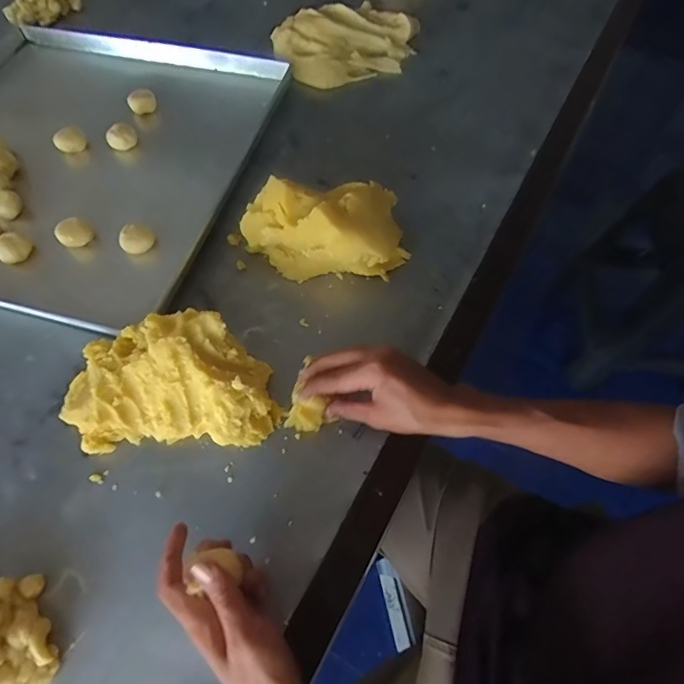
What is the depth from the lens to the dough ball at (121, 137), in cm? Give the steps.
Edges: (105, 136), (137, 136)
Real size across the view ≈ 4.7 cm
Size in pixels = 137 − 105 = 32 px
Focal length ≈ 440 px
Distance = focal length × real size / size in pixels = 440 × 4.7 / 32 = 64.6 cm
